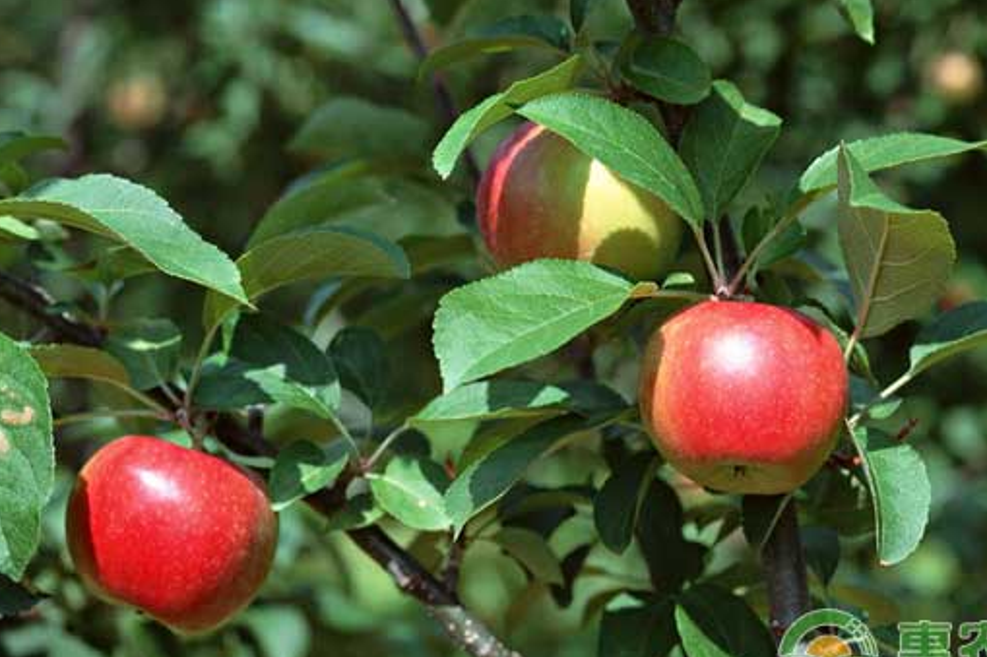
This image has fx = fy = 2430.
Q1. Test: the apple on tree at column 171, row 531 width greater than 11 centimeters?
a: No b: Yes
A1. a

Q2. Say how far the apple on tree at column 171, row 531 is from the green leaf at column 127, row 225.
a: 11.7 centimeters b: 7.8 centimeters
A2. a

